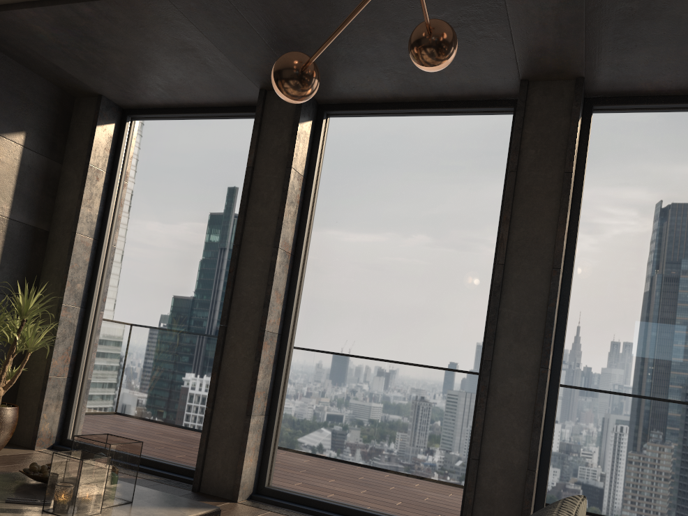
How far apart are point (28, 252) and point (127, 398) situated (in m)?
1.47

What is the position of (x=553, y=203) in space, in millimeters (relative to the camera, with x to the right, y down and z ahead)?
(1283, -327, 3828)

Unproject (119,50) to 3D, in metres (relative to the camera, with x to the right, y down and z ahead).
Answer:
(-1.59, -1.46, 4.52)

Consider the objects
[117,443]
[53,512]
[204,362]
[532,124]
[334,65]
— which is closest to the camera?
[53,512]

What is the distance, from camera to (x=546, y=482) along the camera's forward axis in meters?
3.68

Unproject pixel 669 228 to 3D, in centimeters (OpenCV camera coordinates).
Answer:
(199, -18, 381)

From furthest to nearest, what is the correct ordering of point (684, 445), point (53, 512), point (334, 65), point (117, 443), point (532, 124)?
1. point (334, 65)
2. point (532, 124)
3. point (684, 445)
4. point (117, 443)
5. point (53, 512)

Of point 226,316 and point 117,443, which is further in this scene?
point 226,316

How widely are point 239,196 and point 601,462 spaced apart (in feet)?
10.7

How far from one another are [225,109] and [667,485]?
164 inches

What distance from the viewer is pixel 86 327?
5.23 meters

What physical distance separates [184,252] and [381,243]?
5.56ft

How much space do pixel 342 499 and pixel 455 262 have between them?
1817 millimetres

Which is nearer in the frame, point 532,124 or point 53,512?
point 53,512

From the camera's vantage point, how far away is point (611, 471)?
360cm

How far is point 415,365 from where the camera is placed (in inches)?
164

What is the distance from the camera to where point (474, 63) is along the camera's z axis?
156 inches

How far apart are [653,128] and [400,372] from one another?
88.3 inches

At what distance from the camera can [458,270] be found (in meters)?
4.22

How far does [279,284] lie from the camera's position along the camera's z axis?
4.47 metres

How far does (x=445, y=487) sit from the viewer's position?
12.9 ft

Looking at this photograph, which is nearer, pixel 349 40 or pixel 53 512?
pixel 53 512

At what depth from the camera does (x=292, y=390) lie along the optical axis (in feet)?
14.6
